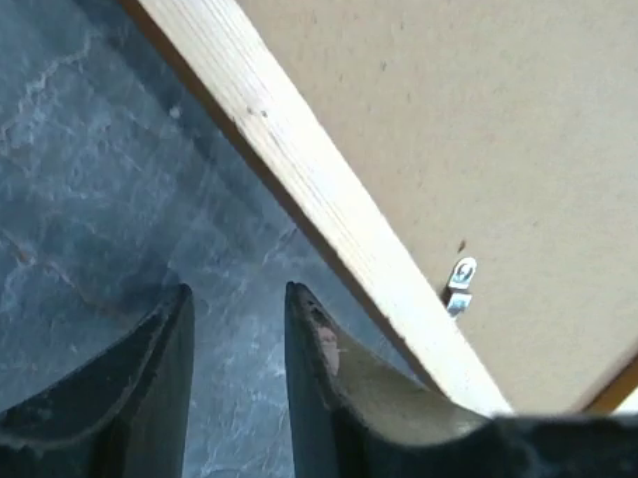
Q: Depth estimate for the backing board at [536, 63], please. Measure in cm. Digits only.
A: 16.8
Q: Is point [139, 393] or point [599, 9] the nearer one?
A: point [139, 393]
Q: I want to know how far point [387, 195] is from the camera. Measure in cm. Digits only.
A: 16.2
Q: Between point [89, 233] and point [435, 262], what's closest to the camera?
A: point [89, 233]
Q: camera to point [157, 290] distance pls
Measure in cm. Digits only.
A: 14.5
